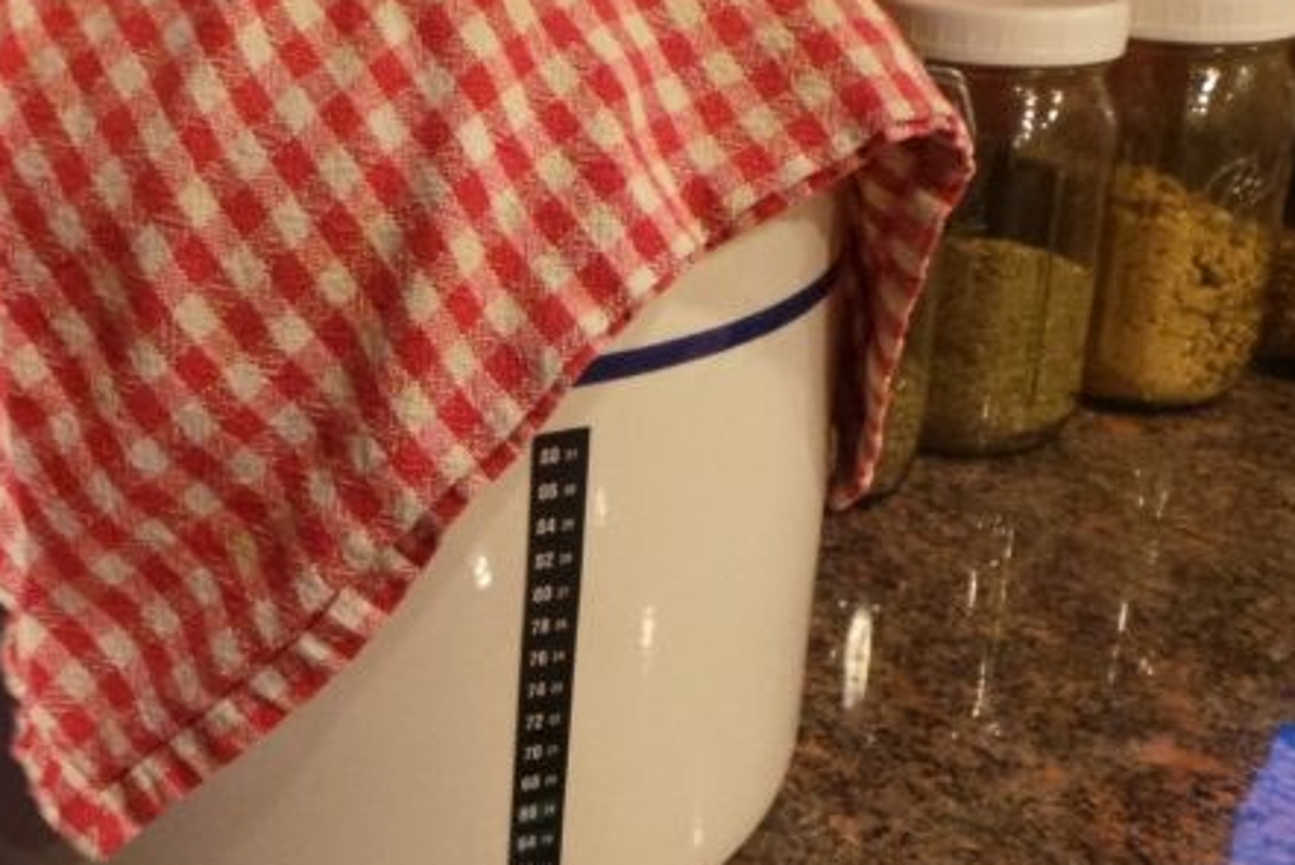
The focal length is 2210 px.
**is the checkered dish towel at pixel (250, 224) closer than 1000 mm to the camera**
yes

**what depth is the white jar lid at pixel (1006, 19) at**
about 83.5 cm

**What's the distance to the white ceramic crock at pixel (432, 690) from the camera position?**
about 56.2 cm

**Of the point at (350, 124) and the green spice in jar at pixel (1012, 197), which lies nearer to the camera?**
the point at (350, 124)

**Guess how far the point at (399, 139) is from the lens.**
about 50.1 cm

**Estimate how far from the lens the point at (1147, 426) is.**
about 96.1 cm

